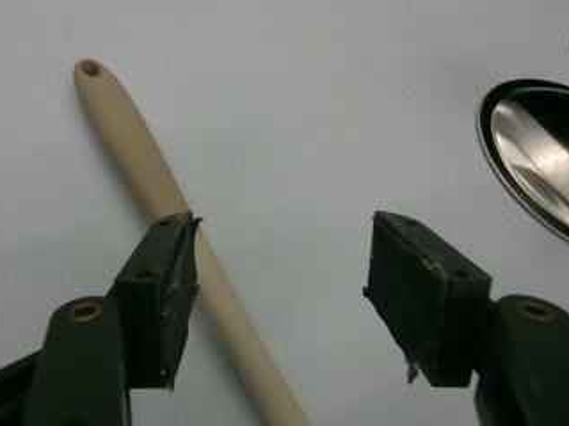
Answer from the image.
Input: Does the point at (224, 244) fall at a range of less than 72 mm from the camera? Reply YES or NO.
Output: NO
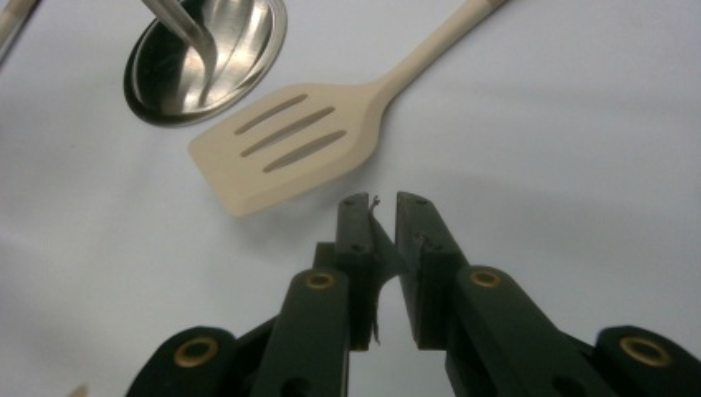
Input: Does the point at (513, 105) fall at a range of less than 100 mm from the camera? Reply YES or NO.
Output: NO
